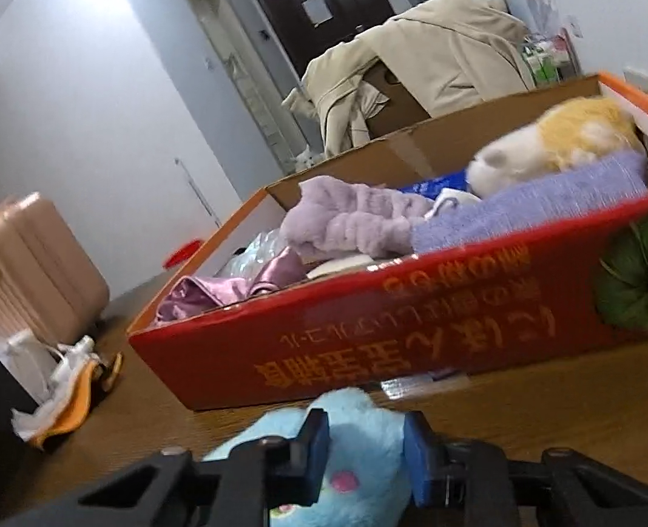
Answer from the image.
plush position in the image - (347,479)
estimated depth of point (18,140) - 288.8 cm.
can see the box - Y.
